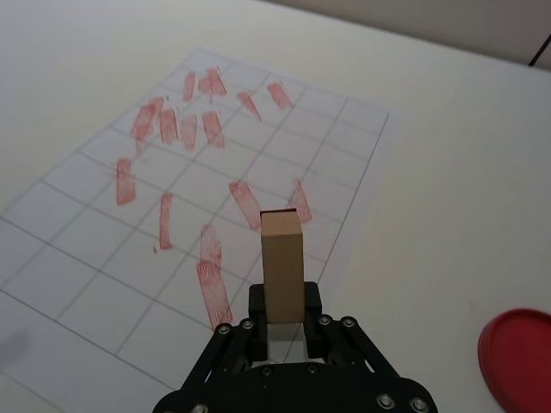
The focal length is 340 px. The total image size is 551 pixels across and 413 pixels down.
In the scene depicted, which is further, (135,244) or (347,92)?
(347,92)

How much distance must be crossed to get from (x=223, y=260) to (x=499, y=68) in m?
0.313

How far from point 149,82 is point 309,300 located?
23.7cm

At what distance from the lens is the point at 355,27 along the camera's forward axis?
349 mm

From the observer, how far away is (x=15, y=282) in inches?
7.77

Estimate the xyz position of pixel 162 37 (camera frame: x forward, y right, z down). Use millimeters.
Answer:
(326, -106, -165)

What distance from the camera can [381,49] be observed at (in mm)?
328

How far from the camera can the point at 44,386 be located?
0.169 metres

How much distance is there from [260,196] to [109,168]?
11.2cm

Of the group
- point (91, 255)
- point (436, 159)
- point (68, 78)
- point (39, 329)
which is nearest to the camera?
point (39, 329)

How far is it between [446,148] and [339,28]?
175mm

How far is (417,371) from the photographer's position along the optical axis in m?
0.175

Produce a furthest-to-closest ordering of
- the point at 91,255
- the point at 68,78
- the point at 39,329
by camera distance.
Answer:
the point at 68,78 → the point at 91,255 → the point at 39,329

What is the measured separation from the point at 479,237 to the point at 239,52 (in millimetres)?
255

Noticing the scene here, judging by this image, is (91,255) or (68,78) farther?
(68,78)

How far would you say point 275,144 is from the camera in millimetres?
260

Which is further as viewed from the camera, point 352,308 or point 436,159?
point 436,159

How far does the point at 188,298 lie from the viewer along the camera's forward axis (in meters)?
0.197

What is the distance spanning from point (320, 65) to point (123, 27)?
0.649ft

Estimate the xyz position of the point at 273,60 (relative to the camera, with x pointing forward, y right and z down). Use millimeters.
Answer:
(314, 1, -136)

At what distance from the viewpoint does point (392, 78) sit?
0.304 meters

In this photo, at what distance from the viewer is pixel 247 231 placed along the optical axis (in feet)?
0.728

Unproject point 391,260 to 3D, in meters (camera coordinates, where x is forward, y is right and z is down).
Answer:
(0.211, 0.074, 0.033)
